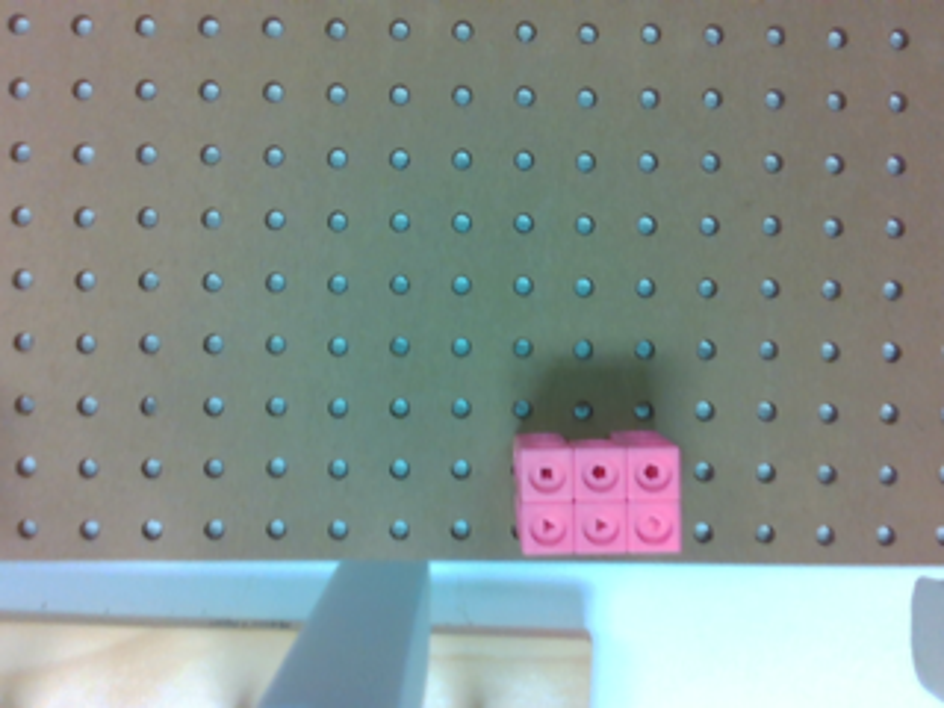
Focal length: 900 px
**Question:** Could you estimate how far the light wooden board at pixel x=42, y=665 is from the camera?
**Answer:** 0.366 m.

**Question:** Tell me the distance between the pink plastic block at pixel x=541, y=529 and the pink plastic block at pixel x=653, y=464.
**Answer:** 0.048 m.

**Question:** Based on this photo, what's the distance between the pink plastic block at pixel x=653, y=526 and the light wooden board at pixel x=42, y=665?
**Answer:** 0.249 m.

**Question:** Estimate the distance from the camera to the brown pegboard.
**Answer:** 0.371 m.

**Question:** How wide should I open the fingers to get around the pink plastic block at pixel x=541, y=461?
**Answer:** 0.021 m.

